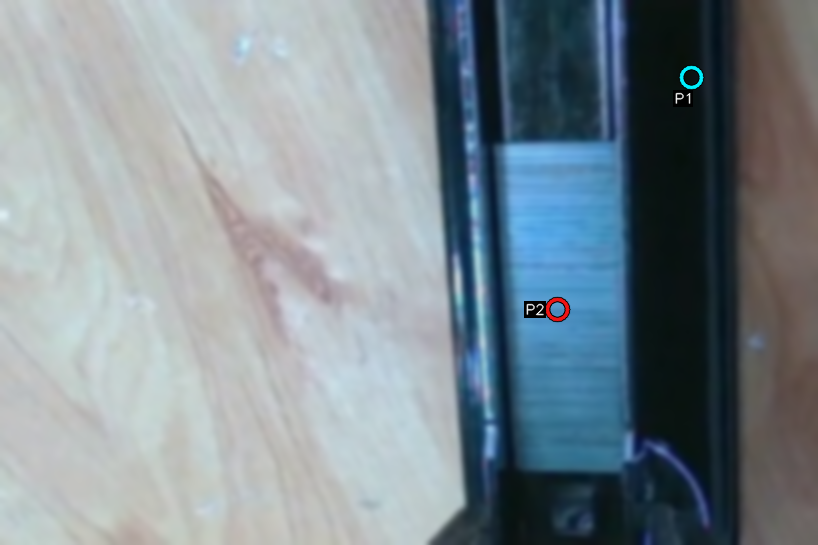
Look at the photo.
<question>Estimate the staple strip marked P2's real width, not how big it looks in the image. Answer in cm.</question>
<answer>About 1.2 cm.</answer>
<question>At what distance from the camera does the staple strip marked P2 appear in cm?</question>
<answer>About 12.3 cm.</answer>
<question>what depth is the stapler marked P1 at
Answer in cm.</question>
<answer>About 12.2 cm.</answer>
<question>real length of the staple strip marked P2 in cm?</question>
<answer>About 3.5 cm.</answer>
